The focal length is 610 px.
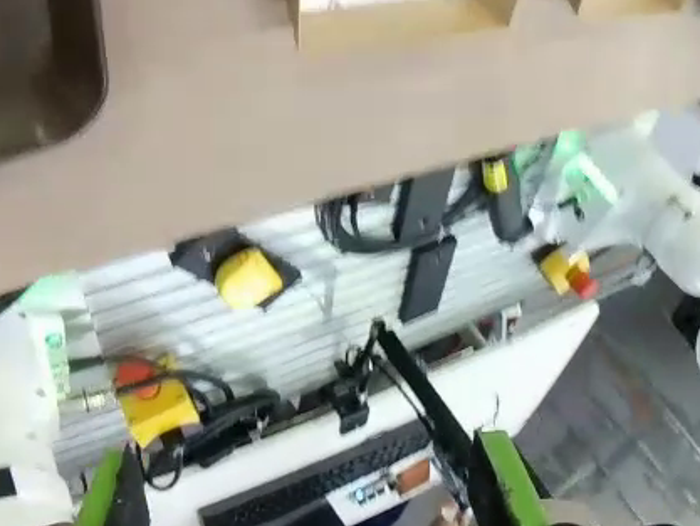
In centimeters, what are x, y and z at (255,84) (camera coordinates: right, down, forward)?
(-4.7, -9.0, 29.6)

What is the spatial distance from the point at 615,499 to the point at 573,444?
46.3 centimetres

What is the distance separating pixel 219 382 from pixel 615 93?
0.527m

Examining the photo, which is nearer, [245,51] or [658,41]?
[245,51]

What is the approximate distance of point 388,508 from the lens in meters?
1.368

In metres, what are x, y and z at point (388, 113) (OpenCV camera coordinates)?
(0.024, -0.090, 0.359)

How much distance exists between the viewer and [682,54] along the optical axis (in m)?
0.483

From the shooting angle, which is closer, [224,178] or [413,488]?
[224,178]

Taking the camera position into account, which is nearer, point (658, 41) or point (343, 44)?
point (343, 44)

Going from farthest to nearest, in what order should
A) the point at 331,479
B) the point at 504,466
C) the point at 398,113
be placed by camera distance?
1. the point at 331,479
2. the point at 398,113
3. the point at 504,466

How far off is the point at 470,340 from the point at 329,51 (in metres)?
0.805

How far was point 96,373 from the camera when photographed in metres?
0.540

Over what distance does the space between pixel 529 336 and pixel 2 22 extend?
99.7 centimetres

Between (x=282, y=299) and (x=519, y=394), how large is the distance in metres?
0.762

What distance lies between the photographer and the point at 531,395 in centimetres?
132.5

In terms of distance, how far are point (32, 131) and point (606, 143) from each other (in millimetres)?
743

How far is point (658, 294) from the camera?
4.021 meters

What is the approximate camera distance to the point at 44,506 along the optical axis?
383 mm

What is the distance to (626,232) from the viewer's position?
76.5cm

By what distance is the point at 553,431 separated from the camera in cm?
368.2

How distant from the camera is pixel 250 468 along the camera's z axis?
2.741 ft

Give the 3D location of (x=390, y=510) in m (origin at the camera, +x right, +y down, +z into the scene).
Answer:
(0.101, 0.593, 1.381)

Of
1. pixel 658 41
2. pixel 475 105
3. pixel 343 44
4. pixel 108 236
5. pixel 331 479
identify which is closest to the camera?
pixel 343 44
